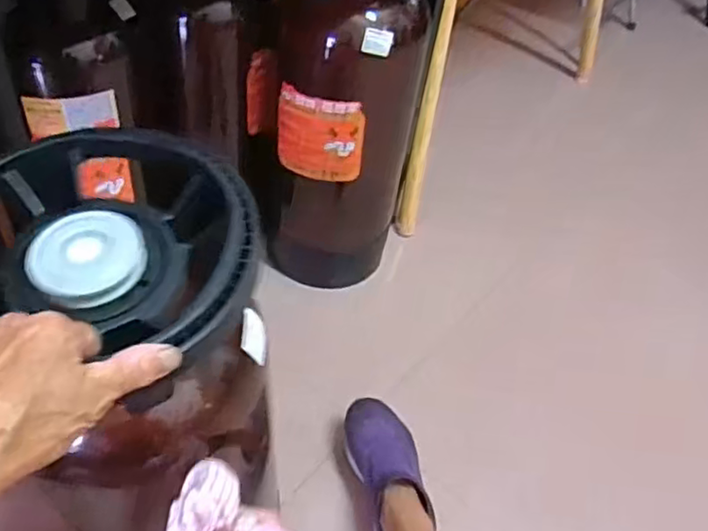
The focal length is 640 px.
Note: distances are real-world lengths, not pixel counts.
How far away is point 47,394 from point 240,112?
34.61 inches

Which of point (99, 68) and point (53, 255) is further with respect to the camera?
point (99, 68)

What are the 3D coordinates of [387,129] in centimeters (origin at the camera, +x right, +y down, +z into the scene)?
(4.5, -21.5, 107.7)

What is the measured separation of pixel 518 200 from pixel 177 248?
1962 millimetres

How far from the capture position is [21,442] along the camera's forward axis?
25.7 centimetres

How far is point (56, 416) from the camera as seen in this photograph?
0.892 feet

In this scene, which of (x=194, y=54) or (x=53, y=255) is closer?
(x=53, y=255)

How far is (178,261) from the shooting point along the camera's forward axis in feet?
1.394

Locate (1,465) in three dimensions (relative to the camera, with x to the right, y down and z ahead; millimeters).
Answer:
(-152, 86, 247)

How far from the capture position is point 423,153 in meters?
1.268

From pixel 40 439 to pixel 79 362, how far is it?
45mm

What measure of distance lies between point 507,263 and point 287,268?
125.5 cm

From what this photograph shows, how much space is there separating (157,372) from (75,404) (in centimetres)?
5.2

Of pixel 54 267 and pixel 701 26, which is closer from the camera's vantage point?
pixel 54 267

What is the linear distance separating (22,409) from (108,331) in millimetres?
121

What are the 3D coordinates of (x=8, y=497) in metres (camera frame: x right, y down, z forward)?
(-0.472, 0.316, 0.780)

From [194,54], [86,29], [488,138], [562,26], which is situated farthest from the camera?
[488,138]

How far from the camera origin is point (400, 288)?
1.277m

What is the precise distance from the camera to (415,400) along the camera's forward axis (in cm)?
113.7

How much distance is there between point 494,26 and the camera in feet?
7.394

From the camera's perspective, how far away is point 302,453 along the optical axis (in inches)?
38.87

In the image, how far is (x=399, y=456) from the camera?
0.889 meters

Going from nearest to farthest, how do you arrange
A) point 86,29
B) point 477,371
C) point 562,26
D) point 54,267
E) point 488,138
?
1. point 54,267
2. point 86,29
3. point 477,371
4. point 562,26
5. point 488,138
